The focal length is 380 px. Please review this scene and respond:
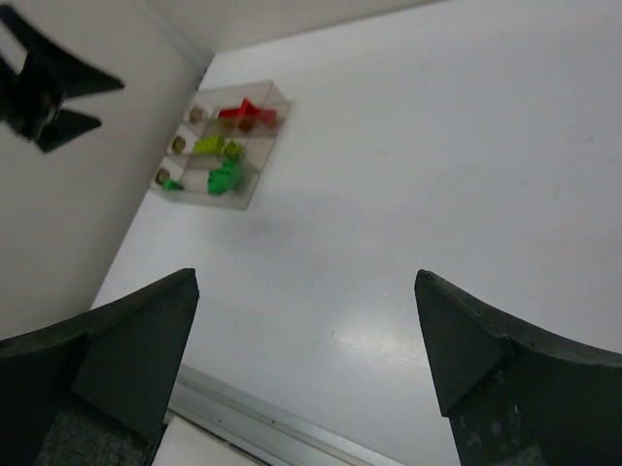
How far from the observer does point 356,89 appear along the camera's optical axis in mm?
665

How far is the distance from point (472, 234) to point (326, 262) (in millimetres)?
199

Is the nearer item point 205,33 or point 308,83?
point 308,83

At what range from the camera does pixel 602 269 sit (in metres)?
0.378

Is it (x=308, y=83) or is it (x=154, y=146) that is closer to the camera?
(x=308, y=83)

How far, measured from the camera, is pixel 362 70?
0.678m

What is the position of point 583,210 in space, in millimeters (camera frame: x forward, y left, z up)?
(409, -286, 22)

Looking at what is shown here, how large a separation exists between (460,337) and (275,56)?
0.852 metres

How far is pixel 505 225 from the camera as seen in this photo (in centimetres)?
44.3

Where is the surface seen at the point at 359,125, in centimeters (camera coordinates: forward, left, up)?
(62.4, -6.5, 17.1)

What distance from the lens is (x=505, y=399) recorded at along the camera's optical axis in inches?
2.99

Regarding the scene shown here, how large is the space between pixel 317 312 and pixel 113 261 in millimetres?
567

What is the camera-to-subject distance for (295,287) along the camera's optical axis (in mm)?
551

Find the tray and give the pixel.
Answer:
(260,160)

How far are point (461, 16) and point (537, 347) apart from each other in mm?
686

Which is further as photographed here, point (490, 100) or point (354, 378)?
point (490, 100)

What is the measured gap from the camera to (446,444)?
381 millimetres

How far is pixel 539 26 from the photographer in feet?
1.761
